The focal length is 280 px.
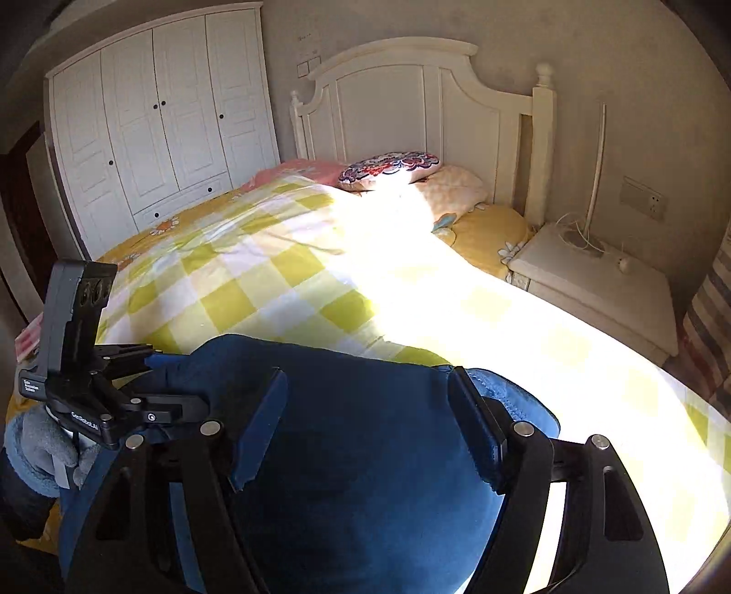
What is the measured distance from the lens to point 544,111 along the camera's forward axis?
1.995ft

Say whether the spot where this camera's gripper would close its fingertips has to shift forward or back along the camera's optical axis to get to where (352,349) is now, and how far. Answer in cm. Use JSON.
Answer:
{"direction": "forward", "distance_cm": 14.7}

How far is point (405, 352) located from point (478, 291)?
0.13m

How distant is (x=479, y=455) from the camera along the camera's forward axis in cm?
6.9

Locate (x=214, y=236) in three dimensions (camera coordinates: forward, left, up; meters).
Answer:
(0.408, 0.254, 0.110)

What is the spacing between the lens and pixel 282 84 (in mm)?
1559

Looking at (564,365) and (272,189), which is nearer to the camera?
(564,365)

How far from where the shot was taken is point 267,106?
1.72 meters

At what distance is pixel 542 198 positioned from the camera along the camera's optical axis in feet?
2.60

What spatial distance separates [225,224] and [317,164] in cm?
119.7

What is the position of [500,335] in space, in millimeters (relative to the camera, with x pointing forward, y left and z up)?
(271, -138, -34)

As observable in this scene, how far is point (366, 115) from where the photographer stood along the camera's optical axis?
1187 millimetres

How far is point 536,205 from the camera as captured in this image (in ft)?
2.72

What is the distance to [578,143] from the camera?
0.62 meters

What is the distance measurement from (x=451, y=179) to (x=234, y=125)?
1.73 metres

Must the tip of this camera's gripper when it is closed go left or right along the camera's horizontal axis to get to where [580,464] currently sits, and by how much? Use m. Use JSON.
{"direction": "right", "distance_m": 0.059}

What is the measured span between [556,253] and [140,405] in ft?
2.89

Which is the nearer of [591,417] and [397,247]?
[591,417]

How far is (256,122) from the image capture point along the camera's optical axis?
68.14 inches

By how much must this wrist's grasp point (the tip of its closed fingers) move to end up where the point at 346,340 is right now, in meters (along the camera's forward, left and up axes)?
(0.157, 0.022, -0.002)

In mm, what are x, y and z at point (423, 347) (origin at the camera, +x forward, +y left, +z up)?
(271, -54, -44)

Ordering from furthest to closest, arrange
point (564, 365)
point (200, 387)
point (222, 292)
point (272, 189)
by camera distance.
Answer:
1. point (272, 189)
2. point (222, 292)
3. point (564, 365)
4. point (200, 387)

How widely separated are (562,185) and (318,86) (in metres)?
1.41

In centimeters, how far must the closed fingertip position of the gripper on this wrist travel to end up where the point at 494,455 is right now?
7.5

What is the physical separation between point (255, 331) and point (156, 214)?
74.87 inches

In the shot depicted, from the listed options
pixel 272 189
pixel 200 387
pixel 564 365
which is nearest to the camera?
pixel 200 387

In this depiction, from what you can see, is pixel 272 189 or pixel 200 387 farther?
pixel 272 189
